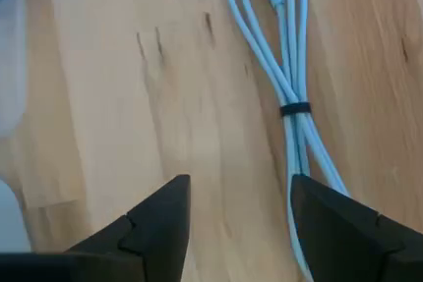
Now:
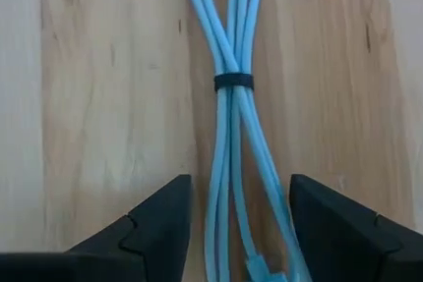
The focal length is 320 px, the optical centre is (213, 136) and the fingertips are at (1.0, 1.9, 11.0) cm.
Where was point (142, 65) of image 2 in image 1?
[222, 105]
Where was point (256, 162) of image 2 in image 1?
[321, 168]
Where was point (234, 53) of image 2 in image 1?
[292, 87]
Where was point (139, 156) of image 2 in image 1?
[230, 168]
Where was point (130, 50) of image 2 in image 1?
[212, 95]
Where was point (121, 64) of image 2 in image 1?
[207, 107]
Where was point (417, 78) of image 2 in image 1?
out of view
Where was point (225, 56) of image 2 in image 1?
[286, 91]
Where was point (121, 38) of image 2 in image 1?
[204, 88]
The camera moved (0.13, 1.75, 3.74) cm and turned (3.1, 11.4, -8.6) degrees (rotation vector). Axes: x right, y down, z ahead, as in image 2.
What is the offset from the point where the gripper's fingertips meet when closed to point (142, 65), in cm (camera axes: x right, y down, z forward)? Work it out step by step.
Same point in image 1: (222, 105)
Lens distortion: small
Without the rotation = (222, 105) rotated by (-3.1, -11.4, 8.6) degrees = (161, 119)
Shift in y = 119 - 65 = 54 px
Pixels from centre = 119 - 136 = -17 px
Depth = (focal length * move down - pixels from centre * move ahead) / shift = (320 * 1.75 - (-17) * 3.74) / 54 = (560 - (-63.58)) / 54 = 623.58 / 54 = 11.5 cm
Right of the camera = (x - centre x) * depth / focal length = (142 - 213) * 11.5 / 320 = -2.6 cm
Down from the camera = (y - centre y) * depth / focal length = (65 - 136) * 11.5 / 320 = -2.6 cm
From the fingertips = (right, down, depth) - fingertips = (-2.6, -2.6, 11.5) - (1.0, 1.9, 11.0) = (-3.6, -4.5, 0.5) cm
Between the fingers? no
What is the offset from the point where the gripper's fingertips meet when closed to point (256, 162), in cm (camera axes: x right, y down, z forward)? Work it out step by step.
Same point in image 1: (321, 168)
Lens distortion: small
Without the rotation = (321, 168) rotated by (-3.1, -11.4, 8.6) degrees = (248, 194)
Shift in y = 194 - 162 = 32 px
Pixels from centre = 194 - 136 = 58 px
Depth = (focal length * move down - pixels from centre * move ahead) / shift = (320 * 1.75 - 58 * 3.74) / 32 = (560 - 216.92) / 32 = 343.08 / 32 = 10.7 cm
Right of the camera = (x - centre x) * depth / focal length = (256 - 213) * 10.7 / 320 = 1.4 cm
Down from the camera = (y - centre y) * depth / focal length = (162 - 136) * 10.7 / 320 = 0.9 cm
From the fingertips = (right, down, depth) - fingertips = (1.4, 0.9, 10.7) - (1.0, 1.9, 11.0) = (0.4, -1.0, -0.3) cm
Between the fingers? maybe
